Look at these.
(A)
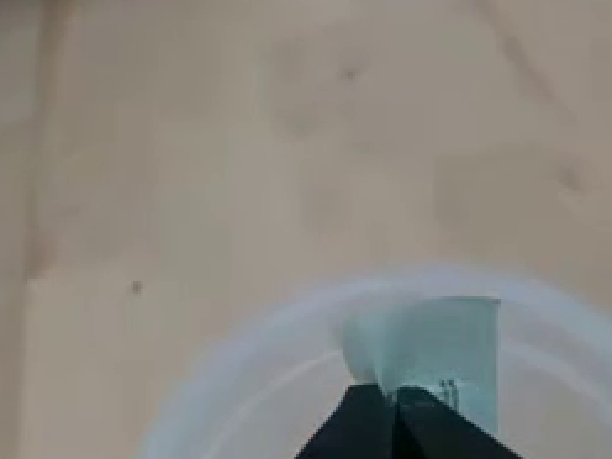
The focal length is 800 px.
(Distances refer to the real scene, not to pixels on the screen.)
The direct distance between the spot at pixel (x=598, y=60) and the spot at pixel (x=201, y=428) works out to 17.5 centimetres.
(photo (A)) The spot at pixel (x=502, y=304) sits 20.8 centimetres from the camera.
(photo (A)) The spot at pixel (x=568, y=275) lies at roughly 21.2 centimetres from the camera.
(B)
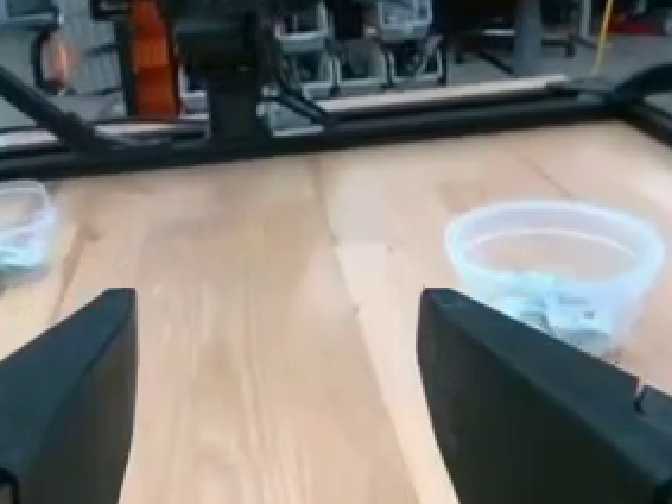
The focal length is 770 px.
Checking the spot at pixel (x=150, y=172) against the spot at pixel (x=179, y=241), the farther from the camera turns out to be the spot at pixel (x=150, y=172).
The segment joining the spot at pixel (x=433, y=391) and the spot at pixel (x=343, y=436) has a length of 27.1 centimetres.
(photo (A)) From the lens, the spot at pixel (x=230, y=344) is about 21.7 centimetres away.
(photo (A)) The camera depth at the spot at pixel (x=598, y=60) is 26.6 centimetres.
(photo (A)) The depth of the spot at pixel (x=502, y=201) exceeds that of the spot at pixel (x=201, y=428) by 3.4 centimetres.
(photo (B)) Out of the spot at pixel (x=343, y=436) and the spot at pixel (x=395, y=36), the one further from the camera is the spot at pixel (x=395, y=36).
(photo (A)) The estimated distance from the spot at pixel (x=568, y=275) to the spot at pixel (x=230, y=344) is 9.3 centimetres.
